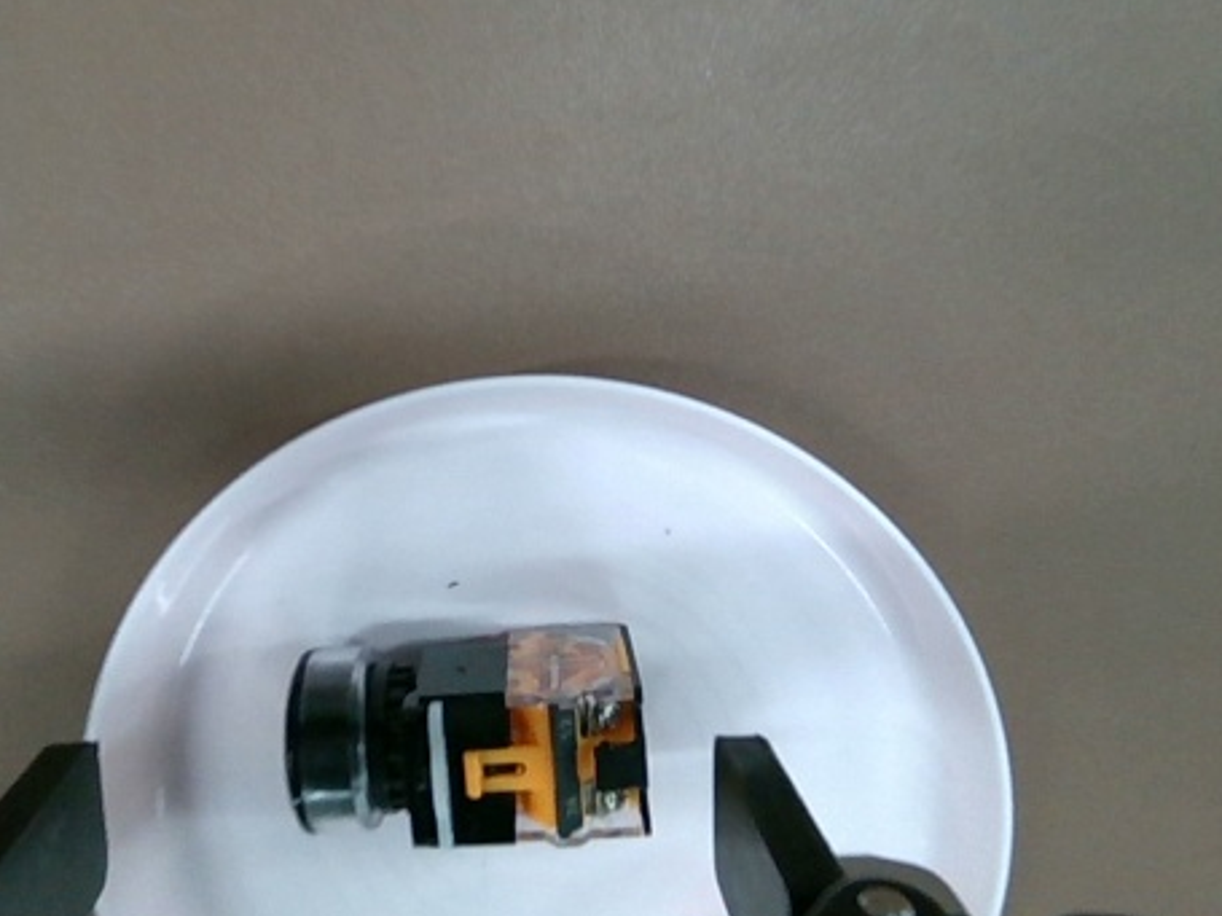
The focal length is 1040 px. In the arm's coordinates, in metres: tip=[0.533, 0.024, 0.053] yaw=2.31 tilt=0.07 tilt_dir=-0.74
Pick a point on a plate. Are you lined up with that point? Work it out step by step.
Plate: pixel (683, 541)
Where the gripper would land: (427, 681)
Offset right in the image: about 0.050 m
Offset up in the image: about 0.021 m
Image right, in the arm's axes = (cos(yaw), sin(yaw)) = (cos(2.31), sin(2.31)) = (-0.674, 0.739)
Image up, in the arm's axes = (-sin(yaw), cos(yaw)) = (-0.739, -0.674)
Move = offset right * image right + offset up * image up = 0.050 * (-0.674, 0.739) + 0.021 * (-0.739, -0.674) = (-0.049, 0.023) m
Goal = tip + move = (0.533, 0.024) + (-0.049, 0.023) = (0.484, 0.047) m
Distance to move = sqrt((-0.049)^2 + 0.023^2) = 0.054 m
Lined up (within 0.02 m)? 0.054 >= 0.02, so no
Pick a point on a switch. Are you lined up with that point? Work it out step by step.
Switch: pixel (471, 731)
Where the gripper would land: (427, 681)
Offset right in the image: about 0.008 m
Offset up in the image: about -0.009 m
Image right, in the arm's axes = (cos(yaw), sin(yaw)) = (cos(2.31), sin(2.31)) = (-0.674, 0.739)
Image up, in the arm's axes = (-sin(yaw), cos(yaw)) = (-0.739, -0.674)
Move = offset right * image right + offset up * image up = 0.008 * (-0.674, 0.739) + (-0.009) * (-0.739, -0.674) = (0.001, 0.012) m
Goal = tip + move = (0.533, 0.024) + (0.001, 0.012) = (0.534, 0.036) m
Distance to move = sqrt(0.001^2 + 0.012^2) = 0.012 m
Lined up (within 0.02 m)? 0.012 < 0.02, so yes
